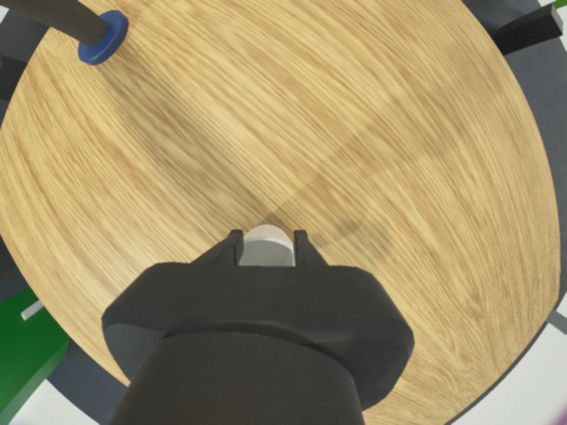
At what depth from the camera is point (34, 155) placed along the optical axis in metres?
0.213

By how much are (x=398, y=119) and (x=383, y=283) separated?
20.8 centimetres

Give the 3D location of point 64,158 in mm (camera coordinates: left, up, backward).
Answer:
(329, 80, -220)

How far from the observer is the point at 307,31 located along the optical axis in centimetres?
20.6

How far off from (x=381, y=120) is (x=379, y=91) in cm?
3.7

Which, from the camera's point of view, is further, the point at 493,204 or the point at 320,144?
the point at 493,204

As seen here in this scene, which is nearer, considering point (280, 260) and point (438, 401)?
point (280, 260)

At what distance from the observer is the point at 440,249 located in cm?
26.5

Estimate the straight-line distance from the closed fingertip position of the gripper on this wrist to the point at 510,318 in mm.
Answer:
657

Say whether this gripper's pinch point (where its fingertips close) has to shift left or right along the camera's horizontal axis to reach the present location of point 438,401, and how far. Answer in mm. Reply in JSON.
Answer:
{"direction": "right", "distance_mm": 442}

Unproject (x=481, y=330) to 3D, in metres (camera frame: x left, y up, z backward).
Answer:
(-0.435, -0.260, -0.314)

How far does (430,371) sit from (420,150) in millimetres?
444

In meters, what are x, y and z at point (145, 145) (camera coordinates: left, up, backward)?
(0.163, 0.079, -0.226)

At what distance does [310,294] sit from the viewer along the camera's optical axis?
57 millimetres

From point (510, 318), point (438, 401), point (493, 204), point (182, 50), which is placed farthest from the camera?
point (438, 401)

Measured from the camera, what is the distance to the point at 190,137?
0.746 feet

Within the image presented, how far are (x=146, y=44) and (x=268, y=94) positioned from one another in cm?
18.6

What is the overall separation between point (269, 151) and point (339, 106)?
9.3cm

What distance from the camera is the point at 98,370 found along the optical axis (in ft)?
3.920

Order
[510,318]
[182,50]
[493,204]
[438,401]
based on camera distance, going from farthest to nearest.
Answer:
[438,401] → [510,318] → [493,204] → [182,50]

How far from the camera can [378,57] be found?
0.702 feet

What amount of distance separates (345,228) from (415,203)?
100 millimetres

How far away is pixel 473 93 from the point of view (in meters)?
0.222

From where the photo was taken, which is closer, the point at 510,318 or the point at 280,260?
the point at 280,260

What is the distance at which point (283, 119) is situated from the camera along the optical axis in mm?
228

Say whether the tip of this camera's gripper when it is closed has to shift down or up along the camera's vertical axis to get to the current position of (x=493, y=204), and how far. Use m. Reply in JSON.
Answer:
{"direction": "up", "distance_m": 0.034}

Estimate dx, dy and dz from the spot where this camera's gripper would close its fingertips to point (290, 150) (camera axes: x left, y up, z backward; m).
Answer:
(-0.018, 0.087, -0.068)
